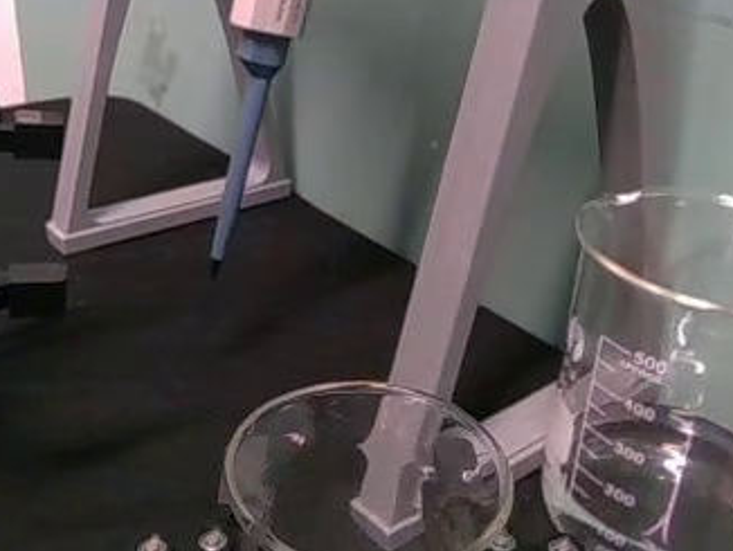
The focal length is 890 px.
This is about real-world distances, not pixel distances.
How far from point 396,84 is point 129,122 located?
1.001 ft

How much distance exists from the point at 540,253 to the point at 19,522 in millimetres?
270

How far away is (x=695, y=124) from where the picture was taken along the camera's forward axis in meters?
0.365

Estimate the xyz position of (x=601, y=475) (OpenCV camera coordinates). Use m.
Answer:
(0.079, 0.067, 0.313)

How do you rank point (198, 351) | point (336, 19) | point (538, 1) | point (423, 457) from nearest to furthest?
1. point (423, 457)
2. point (538, 1)
3. point (198, 351)
4. point (336, 19)

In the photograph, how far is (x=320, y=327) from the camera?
1.507 feet

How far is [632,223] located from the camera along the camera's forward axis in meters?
0.340

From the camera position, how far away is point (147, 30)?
72.8cm

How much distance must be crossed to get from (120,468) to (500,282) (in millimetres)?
222

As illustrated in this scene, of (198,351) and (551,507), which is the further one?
(198,351)

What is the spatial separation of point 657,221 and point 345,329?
6.88 inches

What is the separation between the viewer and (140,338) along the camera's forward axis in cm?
43.8

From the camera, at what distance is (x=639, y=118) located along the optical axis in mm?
327

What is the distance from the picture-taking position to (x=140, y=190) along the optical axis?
0.605 meters

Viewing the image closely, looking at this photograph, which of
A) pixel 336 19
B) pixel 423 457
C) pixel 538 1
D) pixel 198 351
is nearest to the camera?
pixel 423 457

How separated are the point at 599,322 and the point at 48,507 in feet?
0.696

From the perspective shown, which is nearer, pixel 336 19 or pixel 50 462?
pixel 50 462

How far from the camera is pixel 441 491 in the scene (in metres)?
0.160

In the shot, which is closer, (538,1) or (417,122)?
(538,1)

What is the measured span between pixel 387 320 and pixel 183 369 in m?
0.112

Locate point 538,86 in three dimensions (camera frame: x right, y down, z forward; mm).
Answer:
(54, -60, 278)

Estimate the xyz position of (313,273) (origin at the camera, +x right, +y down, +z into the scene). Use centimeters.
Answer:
(-3.1, -0.2, 50.8)

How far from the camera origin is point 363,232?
0.562m
